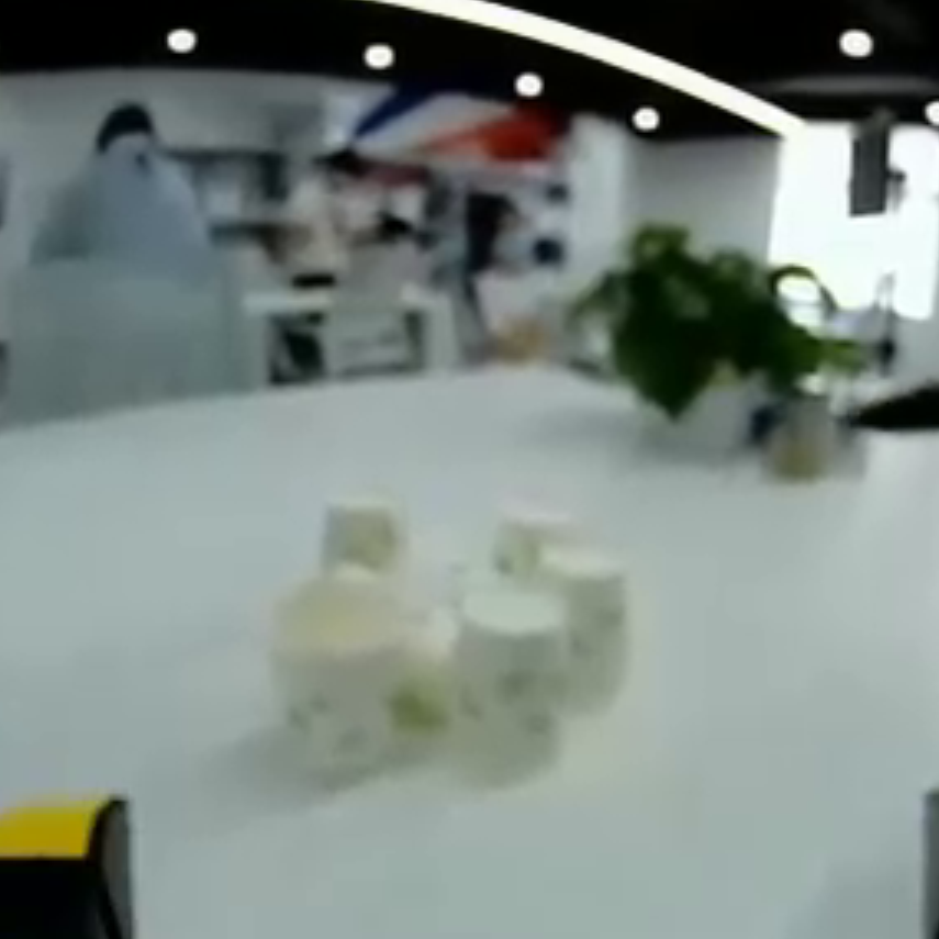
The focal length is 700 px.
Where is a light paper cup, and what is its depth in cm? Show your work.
Position in the image: (509, 647)
Endpoints: (456, 682), (565, 682)
Span in the image = 565 - 456 = 109 px
Actual span ≈ 5.2 cm
Depth = focal length * actual span / span in the image = 700 * 5.2 / 109 = 33.4 cm
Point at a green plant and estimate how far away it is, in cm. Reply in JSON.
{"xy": [690, 317], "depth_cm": 80.5}
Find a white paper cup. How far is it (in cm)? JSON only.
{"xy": [360, 532], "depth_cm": 44.7}
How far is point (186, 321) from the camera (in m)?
1.094
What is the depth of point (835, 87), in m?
4.114
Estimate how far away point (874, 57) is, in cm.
380.9
